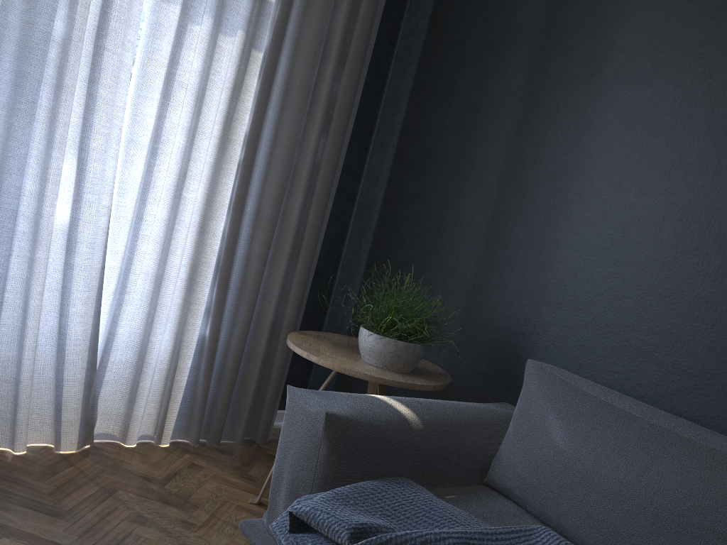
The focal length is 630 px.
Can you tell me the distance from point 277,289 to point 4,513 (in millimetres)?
1246

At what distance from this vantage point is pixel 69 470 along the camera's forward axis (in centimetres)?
212

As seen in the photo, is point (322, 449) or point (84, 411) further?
point (84, 411)

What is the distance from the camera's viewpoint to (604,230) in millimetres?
2004

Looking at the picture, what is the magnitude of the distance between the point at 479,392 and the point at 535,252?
54cm

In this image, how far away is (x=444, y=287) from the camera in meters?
2.51

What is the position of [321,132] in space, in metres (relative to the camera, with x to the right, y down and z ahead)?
(-0.17, -0.62, 2.59)

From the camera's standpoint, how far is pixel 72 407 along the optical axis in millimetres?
2215

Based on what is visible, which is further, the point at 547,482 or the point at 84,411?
the point at 84,411

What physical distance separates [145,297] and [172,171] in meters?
0.48

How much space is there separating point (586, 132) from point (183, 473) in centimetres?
186

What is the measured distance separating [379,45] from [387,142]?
0.45 m

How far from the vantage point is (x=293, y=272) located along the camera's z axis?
273 centimetres

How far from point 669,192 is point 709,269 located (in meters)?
0.26

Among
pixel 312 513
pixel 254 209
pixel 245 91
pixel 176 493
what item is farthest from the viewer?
pixel 254 209

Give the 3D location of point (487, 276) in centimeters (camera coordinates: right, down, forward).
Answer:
(46, -2, 235)

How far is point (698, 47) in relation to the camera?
1857 mm

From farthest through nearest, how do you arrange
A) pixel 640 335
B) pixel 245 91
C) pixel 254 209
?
pixel 254 209 → pixel 245 91 → pixel 640 335

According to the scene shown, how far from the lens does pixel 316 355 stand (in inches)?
79.1

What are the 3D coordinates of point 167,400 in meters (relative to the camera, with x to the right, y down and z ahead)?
(-0.77, 0.46, 2.48)

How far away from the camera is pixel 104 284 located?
2271mm

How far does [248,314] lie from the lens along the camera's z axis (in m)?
2.59

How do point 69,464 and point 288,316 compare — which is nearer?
point 69,464
